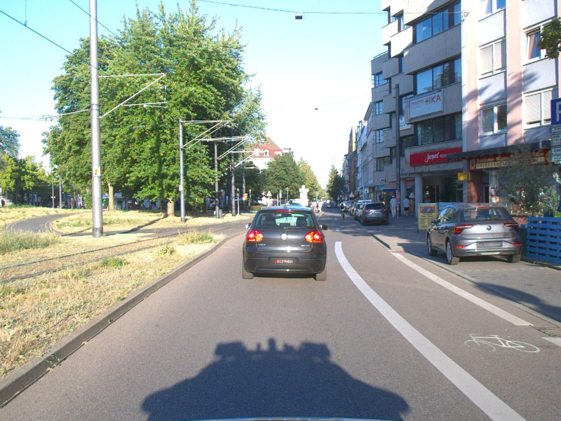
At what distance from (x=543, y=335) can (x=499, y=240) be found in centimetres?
710

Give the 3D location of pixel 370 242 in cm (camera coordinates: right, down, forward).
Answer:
(345, 118, 2179)

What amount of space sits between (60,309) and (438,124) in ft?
144

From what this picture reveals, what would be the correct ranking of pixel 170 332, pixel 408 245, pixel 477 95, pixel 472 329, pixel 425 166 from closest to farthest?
pixel 170 332, pixel 472 329, pixel 408 245, pixel 477 95, pixel 425 166

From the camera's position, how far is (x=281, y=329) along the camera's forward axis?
6.92 m

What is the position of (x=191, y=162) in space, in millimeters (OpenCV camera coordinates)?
(-6848, -3483, 43556)

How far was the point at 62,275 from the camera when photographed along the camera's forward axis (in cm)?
1114

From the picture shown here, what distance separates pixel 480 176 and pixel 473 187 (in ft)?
2.31

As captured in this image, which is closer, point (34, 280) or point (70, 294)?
point (70, 294)

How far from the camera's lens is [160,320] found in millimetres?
7359

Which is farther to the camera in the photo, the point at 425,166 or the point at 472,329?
the point at 425,166

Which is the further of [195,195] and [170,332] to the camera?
[195,195]

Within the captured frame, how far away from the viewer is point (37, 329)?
21.4 ft

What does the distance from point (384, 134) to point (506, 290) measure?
59.5 m

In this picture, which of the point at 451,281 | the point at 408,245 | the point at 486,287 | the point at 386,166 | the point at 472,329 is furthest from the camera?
the point at 386,166

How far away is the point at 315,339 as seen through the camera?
6503 mm

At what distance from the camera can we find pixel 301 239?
10.6 m

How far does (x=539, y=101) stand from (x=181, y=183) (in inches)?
939

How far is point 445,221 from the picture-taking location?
14963 mm

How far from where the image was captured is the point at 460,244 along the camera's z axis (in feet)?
45.8

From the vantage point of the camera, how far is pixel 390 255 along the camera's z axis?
16554 millimetres

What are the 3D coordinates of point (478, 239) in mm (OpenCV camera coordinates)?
(4740, 670, 13704)

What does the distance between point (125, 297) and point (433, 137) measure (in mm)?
42407
